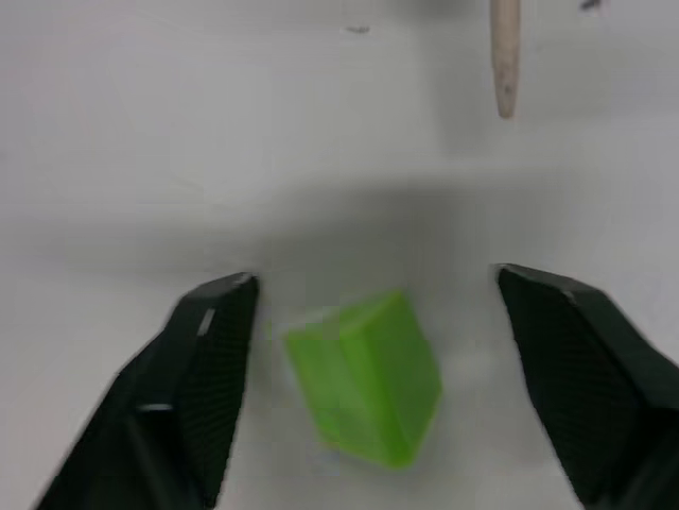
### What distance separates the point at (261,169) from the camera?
Somewhere near 0.10 meters.

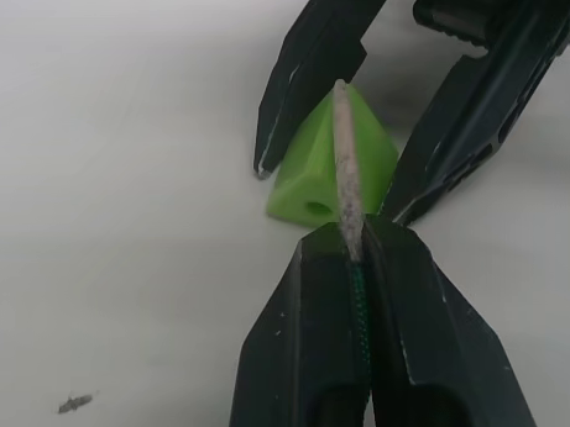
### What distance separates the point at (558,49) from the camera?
Somewhere near 0.12 meters.

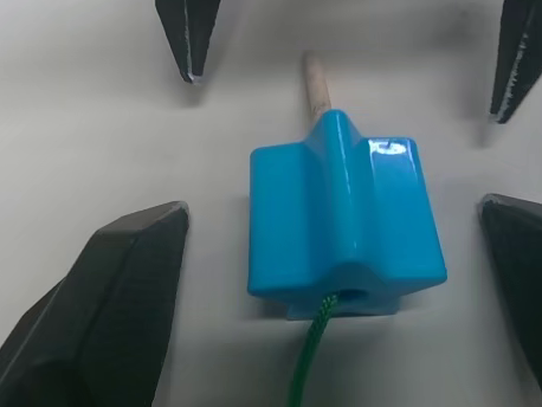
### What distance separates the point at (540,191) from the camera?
Somewhere near 0.10 meters.

